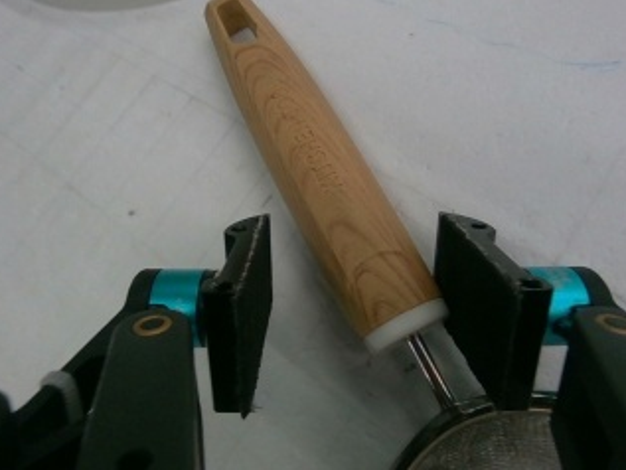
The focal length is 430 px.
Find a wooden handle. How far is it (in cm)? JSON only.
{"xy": [358, 237], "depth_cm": 9.4}
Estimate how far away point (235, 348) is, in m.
0.069
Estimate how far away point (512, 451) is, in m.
0.079
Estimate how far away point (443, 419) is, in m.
0.096
